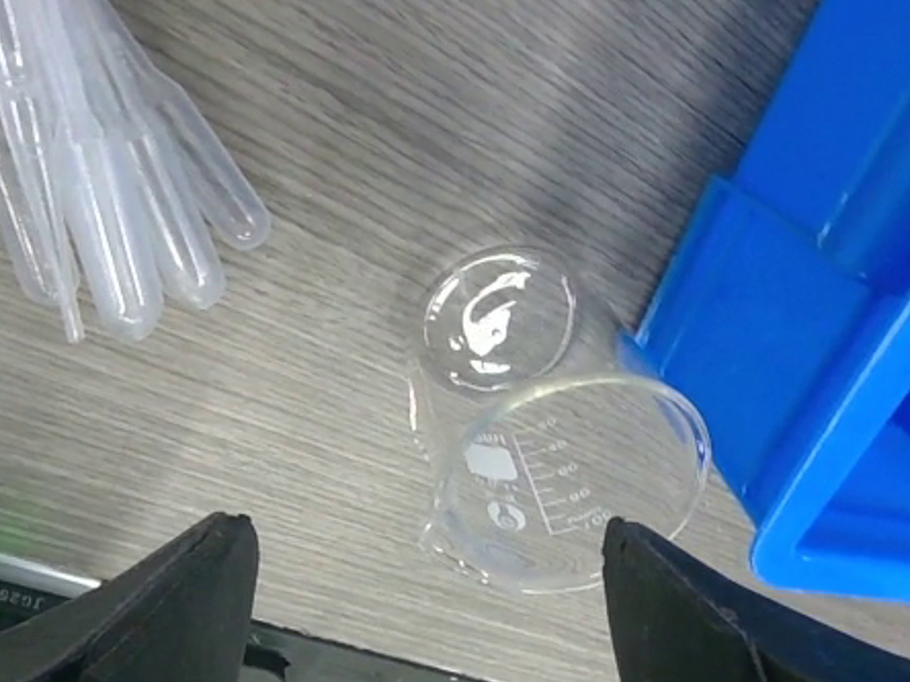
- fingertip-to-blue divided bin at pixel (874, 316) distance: 3.4 inches
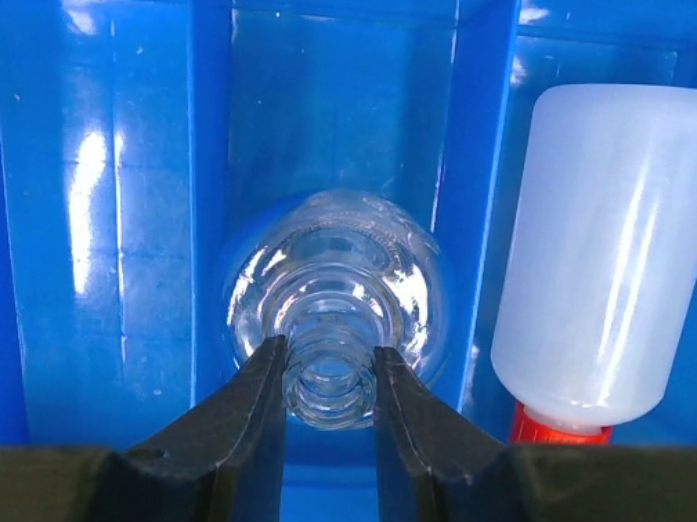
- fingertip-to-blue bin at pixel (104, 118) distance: 4.9 inches
